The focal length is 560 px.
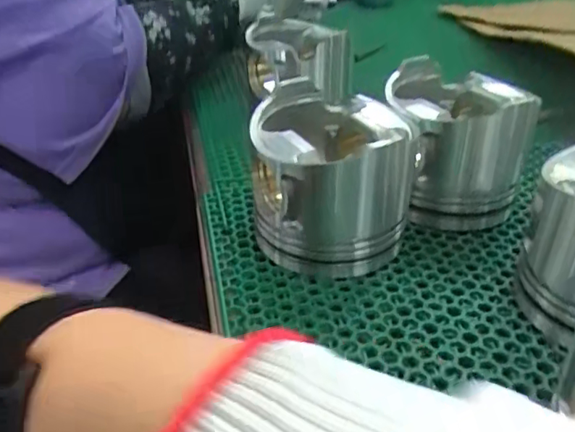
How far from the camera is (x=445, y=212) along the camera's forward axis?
1.414ft

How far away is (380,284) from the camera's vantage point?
380mm

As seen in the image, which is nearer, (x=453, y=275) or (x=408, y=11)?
(x=453, y=275)

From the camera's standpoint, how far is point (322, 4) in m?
0.997

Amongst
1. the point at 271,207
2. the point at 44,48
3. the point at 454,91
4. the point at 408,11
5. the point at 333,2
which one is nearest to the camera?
the point at 271,207

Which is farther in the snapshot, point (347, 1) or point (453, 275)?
point (347, 1)

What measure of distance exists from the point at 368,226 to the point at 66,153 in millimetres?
355

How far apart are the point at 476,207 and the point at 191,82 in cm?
37.6

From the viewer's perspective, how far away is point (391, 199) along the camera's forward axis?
364 millimetres

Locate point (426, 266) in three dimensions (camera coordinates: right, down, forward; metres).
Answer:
(0.099, 0.036, 0.397)

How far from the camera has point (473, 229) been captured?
0.425 m

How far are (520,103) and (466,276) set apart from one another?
0.123 m

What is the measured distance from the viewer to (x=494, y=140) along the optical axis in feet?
1.294

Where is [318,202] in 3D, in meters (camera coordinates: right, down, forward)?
(0.020, -0.009, 0.358)

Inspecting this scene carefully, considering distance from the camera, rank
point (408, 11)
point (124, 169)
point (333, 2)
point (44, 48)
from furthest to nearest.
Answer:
point (408, 11) > point (333, 2) > point (124, 169) > point (44, 48)

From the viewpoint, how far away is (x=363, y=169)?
13.49 inches

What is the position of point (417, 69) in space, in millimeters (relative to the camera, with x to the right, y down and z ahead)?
(105, -118, 453)

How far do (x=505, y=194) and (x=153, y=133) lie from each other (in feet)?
1.356

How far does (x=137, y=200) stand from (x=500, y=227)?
20.91 inches

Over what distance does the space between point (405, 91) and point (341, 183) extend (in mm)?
152

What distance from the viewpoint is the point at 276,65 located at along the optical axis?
0.557m

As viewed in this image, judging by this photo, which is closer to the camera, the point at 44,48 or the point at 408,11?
the point at 44,48

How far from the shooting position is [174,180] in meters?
0.771
